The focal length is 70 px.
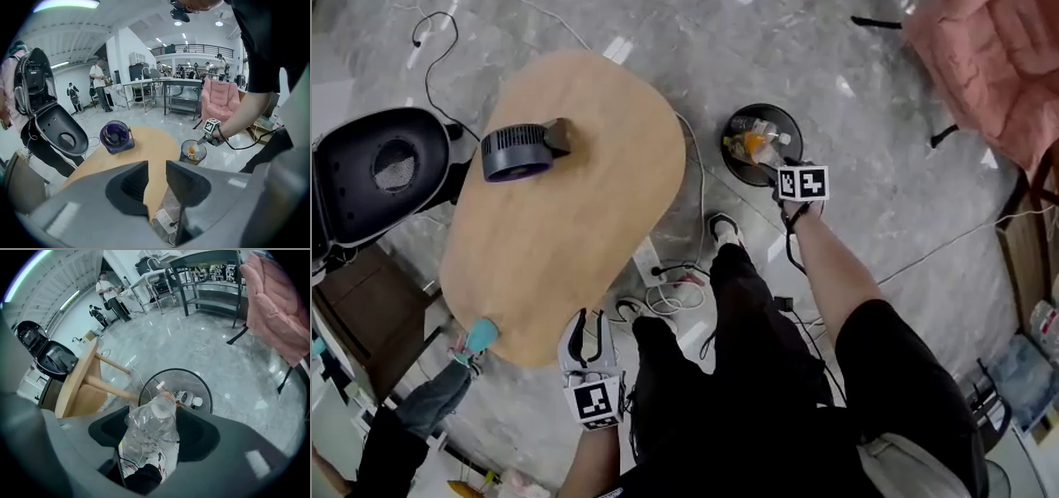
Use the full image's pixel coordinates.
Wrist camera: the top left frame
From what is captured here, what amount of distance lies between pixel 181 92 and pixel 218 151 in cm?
125.6

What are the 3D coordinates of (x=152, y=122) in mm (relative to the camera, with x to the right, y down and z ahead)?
(-75, -80, 1513)

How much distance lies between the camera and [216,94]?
1.057 m

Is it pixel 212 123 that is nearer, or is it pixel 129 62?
pixel 212 123

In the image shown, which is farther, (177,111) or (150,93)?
(150,93)

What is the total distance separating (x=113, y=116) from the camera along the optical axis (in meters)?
1.867

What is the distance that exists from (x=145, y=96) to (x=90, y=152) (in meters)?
2.017

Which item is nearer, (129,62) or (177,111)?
(177,111)

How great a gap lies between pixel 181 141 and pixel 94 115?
293.9cm

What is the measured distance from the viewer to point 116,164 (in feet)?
1.109

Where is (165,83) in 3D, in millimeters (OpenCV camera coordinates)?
(170, -793, 1278)

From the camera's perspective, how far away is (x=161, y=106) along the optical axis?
2.142m

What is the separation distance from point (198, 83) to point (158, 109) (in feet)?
3.988

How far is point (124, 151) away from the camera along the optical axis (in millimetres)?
406

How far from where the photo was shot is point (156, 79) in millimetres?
2055

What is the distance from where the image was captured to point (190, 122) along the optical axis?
138.5 centimetres

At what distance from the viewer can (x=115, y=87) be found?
1891mm
